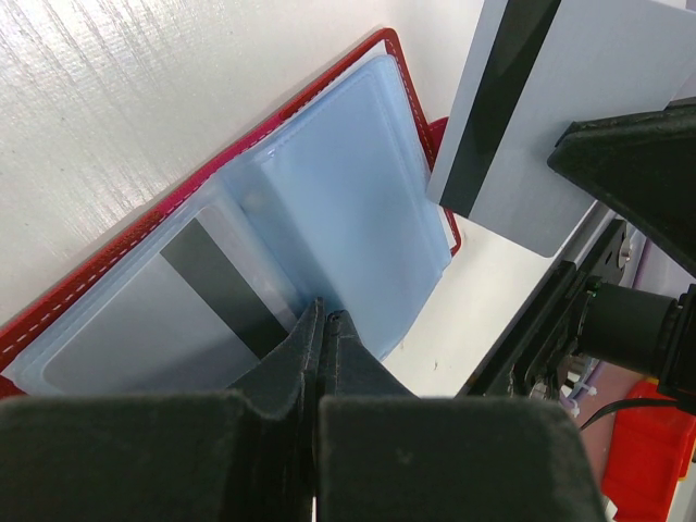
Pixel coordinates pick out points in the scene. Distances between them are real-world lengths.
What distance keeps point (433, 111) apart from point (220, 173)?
9.8 centimetres

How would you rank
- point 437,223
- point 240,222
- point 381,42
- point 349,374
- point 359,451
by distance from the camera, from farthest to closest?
1. point 437,223
2. point 381,42
3. point 240,222
4. point 349,374
5. point 359,451

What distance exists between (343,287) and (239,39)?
0.262 feet

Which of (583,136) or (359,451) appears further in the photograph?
(583,136)

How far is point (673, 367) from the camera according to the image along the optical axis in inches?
11.26

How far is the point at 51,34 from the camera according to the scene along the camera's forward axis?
3.30 inches

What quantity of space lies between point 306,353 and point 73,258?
5.7cm

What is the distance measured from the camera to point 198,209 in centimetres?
10.8

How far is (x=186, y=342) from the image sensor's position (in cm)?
11.1

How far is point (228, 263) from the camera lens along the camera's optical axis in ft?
0.377

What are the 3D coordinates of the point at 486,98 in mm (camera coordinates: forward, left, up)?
(131, -42, 52)

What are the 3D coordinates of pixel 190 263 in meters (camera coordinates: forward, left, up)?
(0.108, 0.041, 0.001)

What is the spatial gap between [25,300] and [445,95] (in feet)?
0.519

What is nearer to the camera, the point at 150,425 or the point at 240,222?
the point at 150,425

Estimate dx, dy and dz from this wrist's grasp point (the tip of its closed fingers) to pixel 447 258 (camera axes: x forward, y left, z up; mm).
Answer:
(38, -49, 22)

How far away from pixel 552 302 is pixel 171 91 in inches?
11.76

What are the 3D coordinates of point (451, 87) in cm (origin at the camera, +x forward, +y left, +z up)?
(17.6, -4.2, 7.4)

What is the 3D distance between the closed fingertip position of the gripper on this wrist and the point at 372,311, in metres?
0.018

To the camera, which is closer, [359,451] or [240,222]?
[359,451]

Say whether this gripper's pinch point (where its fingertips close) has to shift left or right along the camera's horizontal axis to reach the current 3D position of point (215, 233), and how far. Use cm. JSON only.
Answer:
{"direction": "left", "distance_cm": 2.9}

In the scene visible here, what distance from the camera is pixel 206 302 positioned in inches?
4.44

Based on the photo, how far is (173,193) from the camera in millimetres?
106

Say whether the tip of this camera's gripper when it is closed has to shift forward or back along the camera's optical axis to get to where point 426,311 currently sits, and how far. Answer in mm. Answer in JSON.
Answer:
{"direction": "forward", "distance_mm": 52}

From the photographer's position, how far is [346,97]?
131 millimetres

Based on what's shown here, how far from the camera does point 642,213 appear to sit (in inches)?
4.79

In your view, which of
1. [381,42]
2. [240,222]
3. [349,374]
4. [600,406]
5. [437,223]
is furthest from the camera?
[600,406]

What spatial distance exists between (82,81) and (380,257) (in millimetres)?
102
